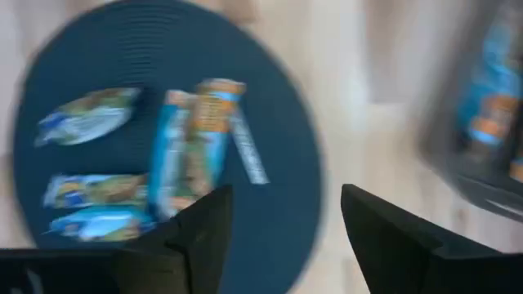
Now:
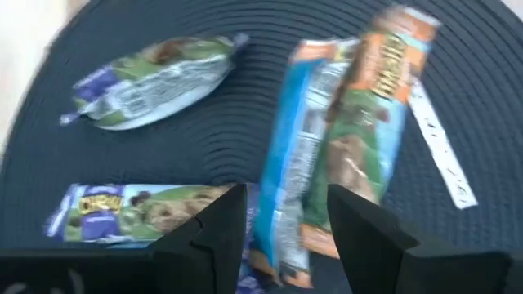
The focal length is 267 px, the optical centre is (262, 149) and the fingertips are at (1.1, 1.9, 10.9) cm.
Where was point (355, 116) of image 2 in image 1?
[196, 140]
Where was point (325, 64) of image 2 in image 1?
[179, 110]
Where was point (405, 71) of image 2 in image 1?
[223, 114]
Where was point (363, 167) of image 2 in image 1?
[202, 167]
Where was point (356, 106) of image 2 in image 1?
[195, 134]
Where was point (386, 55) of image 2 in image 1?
[210, 106]
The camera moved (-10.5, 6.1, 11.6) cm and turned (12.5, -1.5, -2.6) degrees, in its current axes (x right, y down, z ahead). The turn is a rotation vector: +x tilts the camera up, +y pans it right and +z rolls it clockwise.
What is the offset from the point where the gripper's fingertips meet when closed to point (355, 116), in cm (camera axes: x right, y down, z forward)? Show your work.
Match in image 1: (196, 140)
Lens distortion: small
With the camera's turn undone = (196, 140) rotated by (-12.5, 1.5, 2.6) degrees = (202, 196)
Disparity in x = 202 − 355 = -153 px
Pixels from centre = 202 − 262 = -60 px
Depth = (focal length × move right − pixels from centre × move ahead) / disparity = (267 × (-10.5) − (-60) × 11.6) / (-153) = (-2803.5 − (-696)) / (-153) = -2107.5 / (-153) = 13.8 cm
Right of the camera = (x − centre x) × depth / focal length = (355 − 262) × 13.8 / 267 = 4.8 cm
Down from the camera = (y − centre y) × depth / focal length = (116 − 149) × 13.8 / 267 = -1.7 cm
From the fingertips = (right, down, depth) − fingertips = (4.8, -1.7, 13.8) − (1.1, 1.9, 10.9) = (3.7, -3.6, 2.9) cm
Between the fingers? no
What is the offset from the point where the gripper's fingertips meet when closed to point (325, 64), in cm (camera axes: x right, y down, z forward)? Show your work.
Match in image 1: (179, 110)
Lens distortion: small
With the camera's turn undone = (179, 110) rotated by (-12.5, 1.5, 2.6) degrees = (188, 165)
Disparity in x = 188 − 325 = -137 px
Pixels from centre = 188 − 262 = -74 px
Depth = (focal length × move right − pixels from centre × move ahead) / disparity = (267 × (-10.5) − (-74) × 11.6) / (-137) = (-2803.5 − (-858.4)) / (-137) = -1945.1 / (-137) = 14.2 cm
Right of the camera = (x − centre x) × depth / focal length = (325 − 262) × 14.2 / 267 = 3.4 cm
Down from the camera = (y − centre y) × depth / focal length = (64 − 149) × 14.2 / 267 = -4.5 cm
From the fingertips = (right, down, depth) − fingertips = (3.4, -4.5, 14.2) − (1.1, 1.9, 10.9) = (2.3, -6.4, 3.3) cm
Between the fingers? no
